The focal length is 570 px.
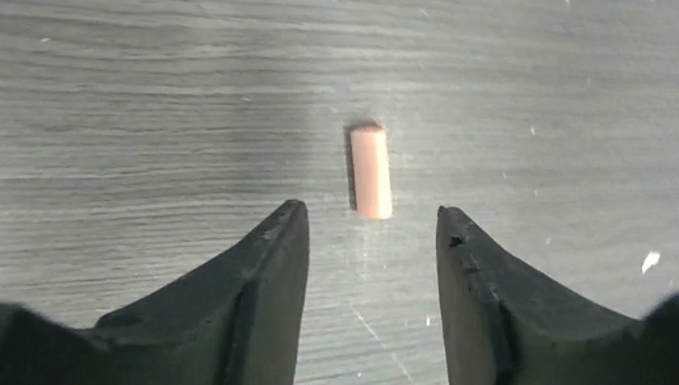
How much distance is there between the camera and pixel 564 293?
86 millimetres

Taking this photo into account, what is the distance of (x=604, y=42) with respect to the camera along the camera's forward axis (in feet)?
0.722

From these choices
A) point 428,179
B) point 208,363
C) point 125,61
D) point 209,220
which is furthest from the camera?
point 428,179

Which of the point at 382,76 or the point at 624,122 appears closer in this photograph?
the point at 382,76

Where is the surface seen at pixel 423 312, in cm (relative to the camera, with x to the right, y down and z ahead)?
(3.3, 4.6, 22.4)

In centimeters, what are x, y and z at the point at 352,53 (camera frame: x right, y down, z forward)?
(0.5, -4.7, 18.9)

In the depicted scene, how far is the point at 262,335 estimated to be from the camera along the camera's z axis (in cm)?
9.2

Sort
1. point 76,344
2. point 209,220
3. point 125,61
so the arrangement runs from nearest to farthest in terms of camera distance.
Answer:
point 76,344 < point 125,61 < point 209,220

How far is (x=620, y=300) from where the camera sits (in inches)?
10.16

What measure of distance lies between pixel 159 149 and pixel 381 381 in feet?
0.402

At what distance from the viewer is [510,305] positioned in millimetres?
81

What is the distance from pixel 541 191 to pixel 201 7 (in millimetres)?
148

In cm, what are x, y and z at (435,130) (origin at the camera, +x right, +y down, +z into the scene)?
(3.5, -2.3, 20.6)

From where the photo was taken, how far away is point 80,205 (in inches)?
6.88

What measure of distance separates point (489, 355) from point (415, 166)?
0.445ft

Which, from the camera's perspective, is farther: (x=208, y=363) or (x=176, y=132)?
(x=176, y=132)

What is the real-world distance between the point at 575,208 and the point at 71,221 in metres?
0.190

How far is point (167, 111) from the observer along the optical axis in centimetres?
17.5

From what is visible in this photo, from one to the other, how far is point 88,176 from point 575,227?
188 mm

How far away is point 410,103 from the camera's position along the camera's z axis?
0.200m

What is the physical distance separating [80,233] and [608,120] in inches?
7.98

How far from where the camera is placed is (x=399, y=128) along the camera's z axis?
0.660 feet

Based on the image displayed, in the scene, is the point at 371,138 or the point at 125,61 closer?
the point at 125,61
